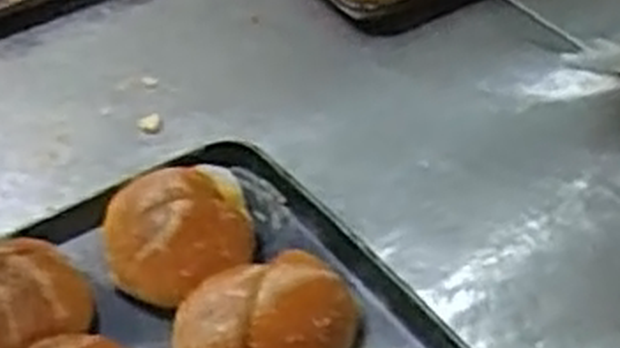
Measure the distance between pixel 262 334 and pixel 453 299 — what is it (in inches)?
6.31

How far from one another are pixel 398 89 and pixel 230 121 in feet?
0.567

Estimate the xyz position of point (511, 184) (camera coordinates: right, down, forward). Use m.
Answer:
(0.178, 0.009, 0.889)

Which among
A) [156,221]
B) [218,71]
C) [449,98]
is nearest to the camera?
[156,221]

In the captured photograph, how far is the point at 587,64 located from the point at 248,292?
0.440 metres

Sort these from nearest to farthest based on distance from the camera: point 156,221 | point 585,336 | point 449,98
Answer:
point 585,336, point 156,221, point 449,98

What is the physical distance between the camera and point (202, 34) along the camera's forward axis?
3.708ft

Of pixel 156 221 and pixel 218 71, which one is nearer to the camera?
pixel 156 221

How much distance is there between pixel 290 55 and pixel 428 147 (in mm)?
229

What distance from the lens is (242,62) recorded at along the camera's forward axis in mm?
1098

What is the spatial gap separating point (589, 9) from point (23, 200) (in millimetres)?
589

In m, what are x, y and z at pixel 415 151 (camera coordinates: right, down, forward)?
(0.099, -0.021, 0.937)

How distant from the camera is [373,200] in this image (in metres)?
0.897

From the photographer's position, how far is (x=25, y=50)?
3.692ft

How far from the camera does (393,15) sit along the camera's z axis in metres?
1.089

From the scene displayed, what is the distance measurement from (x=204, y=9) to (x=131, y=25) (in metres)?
0.086

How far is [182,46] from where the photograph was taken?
1.118m

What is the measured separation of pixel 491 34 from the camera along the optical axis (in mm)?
1052

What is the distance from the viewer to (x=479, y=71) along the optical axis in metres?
1.007

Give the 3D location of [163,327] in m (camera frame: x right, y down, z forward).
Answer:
(-0.117, 0.122, 0.817)

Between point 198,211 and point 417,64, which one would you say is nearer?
point 198,211

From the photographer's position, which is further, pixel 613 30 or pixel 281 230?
pixel 613 30

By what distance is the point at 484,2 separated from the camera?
1087mm
